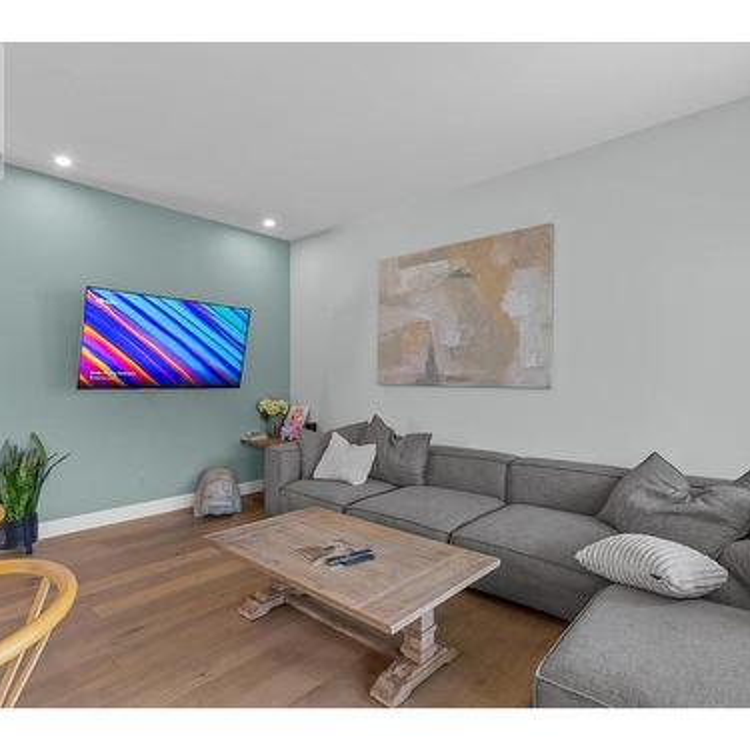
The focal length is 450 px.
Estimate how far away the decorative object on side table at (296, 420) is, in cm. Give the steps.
Edges: (301, 404), (288, 441)
Actual size ~ 38.4 cm
Size in the image = sqrt((301 - 288)**2 + (441 - 404)**2) = 39 px
Depth = focal length * actual size / size in the image = 450 * 38.4 / 39 = 443.1 cm
